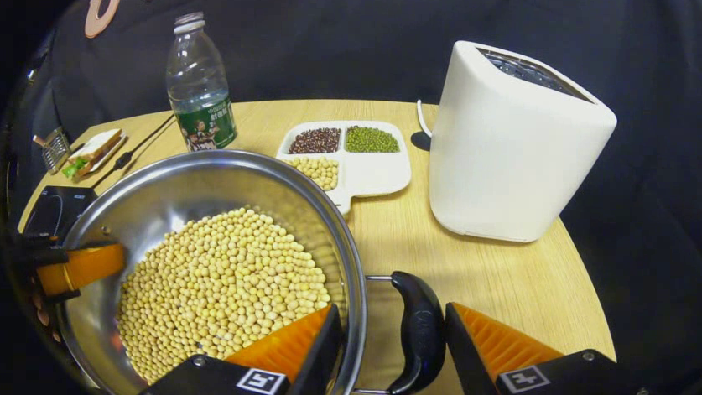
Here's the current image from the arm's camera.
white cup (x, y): no white cup in this image
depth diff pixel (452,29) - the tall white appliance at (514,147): 24 centimeters
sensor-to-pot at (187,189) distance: 21 centimeters
